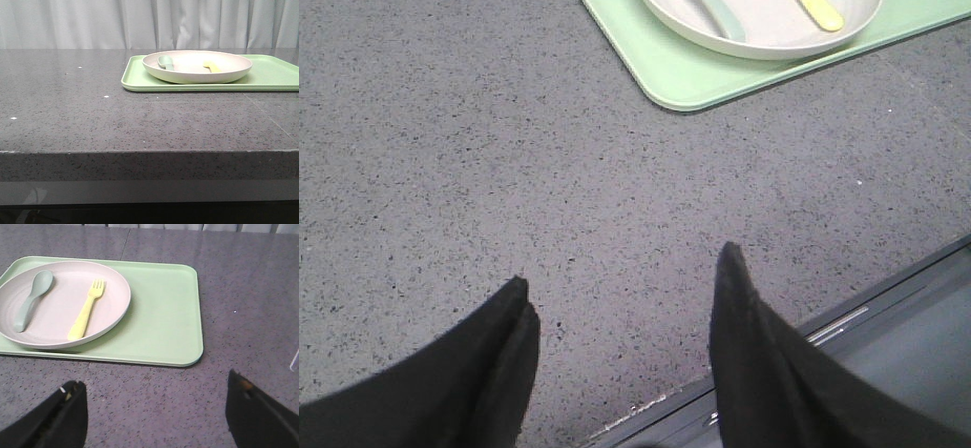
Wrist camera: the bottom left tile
In this image, the depth of the tray near (162,314) is roughly forty-six centimetres.
Of pixel (28,290) and pixel (143,258), the one farther from the camera is pixel (143,258).
The estimated depth of pixel (272,291) from the camera is fifty-one centimetres.
Comparing pixel (129,247) with pixel (118,432), the nearer to the camera is pixel (118,432).
The Euclidean distance from pixel (5,298) to pixel (143,258) measures twenty-nine centimetres.
The range from the camera to pixel (249,275) is fifty-five centimetres.
In the real scene, the tray near (162,314) and pixel (129,247) are separated by twenty-five centimetres, point to point.
